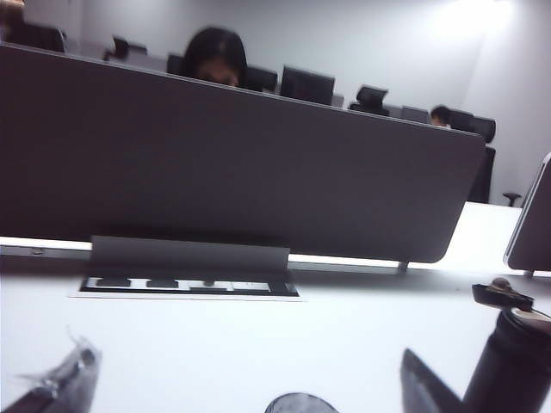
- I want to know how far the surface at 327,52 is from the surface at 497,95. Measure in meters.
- 1.604 meters
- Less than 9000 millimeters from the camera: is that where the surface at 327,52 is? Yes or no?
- Yes
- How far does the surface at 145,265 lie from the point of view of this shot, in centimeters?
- 73.1 centimeters
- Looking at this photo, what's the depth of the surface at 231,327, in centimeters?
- 61.1 centimeters
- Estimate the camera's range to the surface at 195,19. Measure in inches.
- 132.1 inches
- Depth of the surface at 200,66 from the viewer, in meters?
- 1.280 meters
